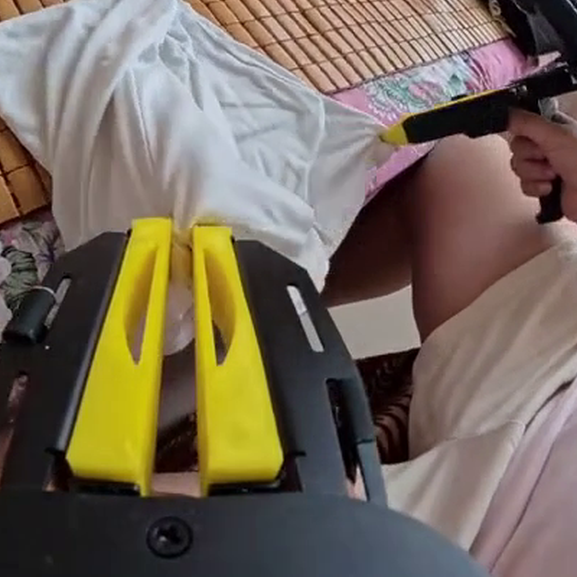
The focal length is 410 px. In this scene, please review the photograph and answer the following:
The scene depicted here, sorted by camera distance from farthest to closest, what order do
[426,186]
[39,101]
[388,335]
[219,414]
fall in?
[388,335], [426,186], [39,101], [219,414]

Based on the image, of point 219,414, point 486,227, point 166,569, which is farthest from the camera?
point 486,227

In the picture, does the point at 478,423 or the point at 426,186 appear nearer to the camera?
the point at 478,423

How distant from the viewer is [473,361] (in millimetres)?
306

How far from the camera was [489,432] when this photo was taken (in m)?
0.250

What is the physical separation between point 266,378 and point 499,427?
233 millimetres

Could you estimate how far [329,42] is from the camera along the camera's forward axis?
1.365ft

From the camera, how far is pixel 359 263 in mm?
596

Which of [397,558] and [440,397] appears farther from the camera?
[440,397]

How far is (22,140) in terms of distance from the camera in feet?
0.773

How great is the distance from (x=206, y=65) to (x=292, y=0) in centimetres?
19.4

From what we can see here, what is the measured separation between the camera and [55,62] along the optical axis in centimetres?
23.0

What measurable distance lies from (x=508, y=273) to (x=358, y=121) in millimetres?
190

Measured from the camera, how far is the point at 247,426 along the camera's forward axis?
0.072 metres

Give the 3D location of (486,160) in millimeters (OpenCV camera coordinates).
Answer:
(228, -131, 423)

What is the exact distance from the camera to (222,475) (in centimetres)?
6.6

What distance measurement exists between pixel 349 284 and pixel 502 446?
41.8 centimetres

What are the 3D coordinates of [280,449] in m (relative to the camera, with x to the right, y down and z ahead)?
(0.000, 0.028, 0.071)

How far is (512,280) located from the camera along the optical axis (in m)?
0.330

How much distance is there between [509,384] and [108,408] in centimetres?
28.3

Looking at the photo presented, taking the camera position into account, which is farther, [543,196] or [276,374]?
[543,196]

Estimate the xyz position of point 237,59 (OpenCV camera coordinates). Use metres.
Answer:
(-0.039, -0.203, 0.324)

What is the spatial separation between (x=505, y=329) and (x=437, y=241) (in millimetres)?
143
